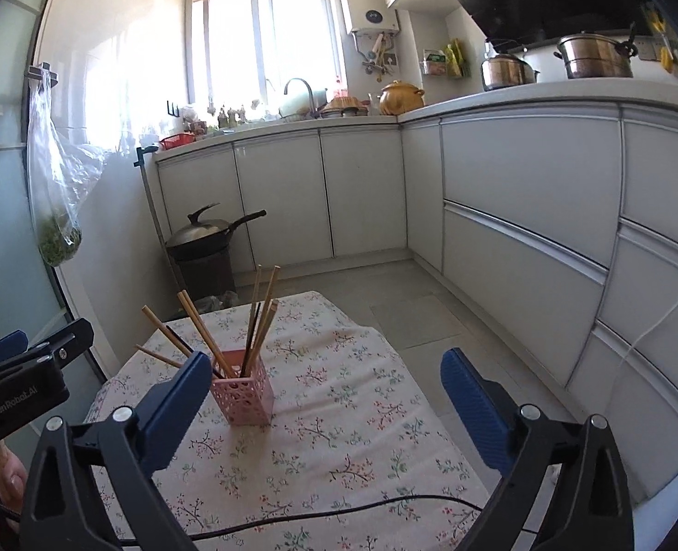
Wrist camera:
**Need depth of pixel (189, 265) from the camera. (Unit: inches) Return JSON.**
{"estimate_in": 41.2}

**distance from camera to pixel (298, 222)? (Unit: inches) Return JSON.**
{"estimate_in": 53.0}

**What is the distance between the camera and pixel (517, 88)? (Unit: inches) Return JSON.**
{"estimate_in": 18.4}

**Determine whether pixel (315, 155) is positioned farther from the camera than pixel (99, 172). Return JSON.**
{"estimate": true}

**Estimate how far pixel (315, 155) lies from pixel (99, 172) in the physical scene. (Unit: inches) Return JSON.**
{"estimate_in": 39.3}

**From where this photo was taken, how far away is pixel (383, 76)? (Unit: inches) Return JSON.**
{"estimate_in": 61.7}

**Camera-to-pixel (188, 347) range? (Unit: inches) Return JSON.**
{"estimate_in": 12.5}

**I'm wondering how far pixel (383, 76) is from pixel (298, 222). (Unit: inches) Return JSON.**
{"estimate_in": 48.0}

